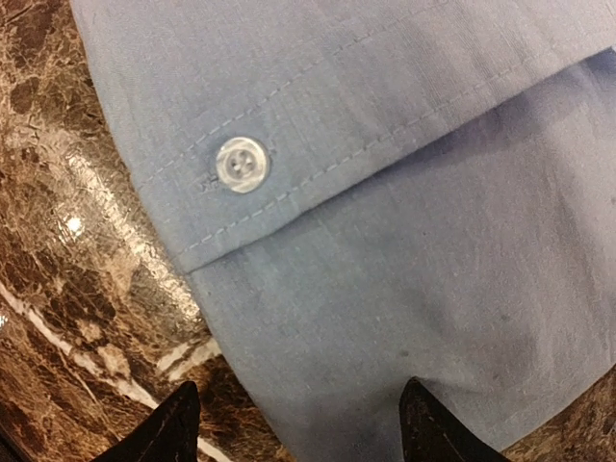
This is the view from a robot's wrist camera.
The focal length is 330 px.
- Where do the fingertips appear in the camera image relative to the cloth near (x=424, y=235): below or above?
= below
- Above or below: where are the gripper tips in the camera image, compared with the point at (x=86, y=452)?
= above
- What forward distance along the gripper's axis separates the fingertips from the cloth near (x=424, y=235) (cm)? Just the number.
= 1.3
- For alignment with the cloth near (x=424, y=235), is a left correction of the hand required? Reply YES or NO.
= NO
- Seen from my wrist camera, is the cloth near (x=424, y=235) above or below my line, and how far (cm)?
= up 5.0
